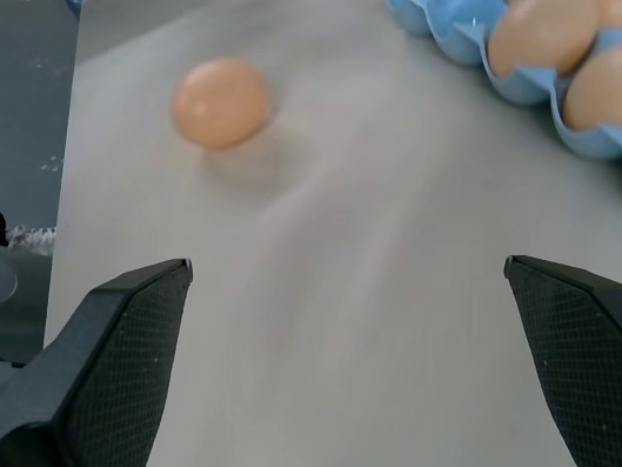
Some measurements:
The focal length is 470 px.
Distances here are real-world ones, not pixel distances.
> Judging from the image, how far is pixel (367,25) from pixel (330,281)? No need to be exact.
19 cm.
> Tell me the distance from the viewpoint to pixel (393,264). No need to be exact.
19 cm.
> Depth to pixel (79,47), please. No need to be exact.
31 cm.
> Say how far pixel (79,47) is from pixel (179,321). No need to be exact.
29 cm.
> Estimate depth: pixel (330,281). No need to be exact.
19 cm.
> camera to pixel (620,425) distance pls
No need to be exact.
6 cm.
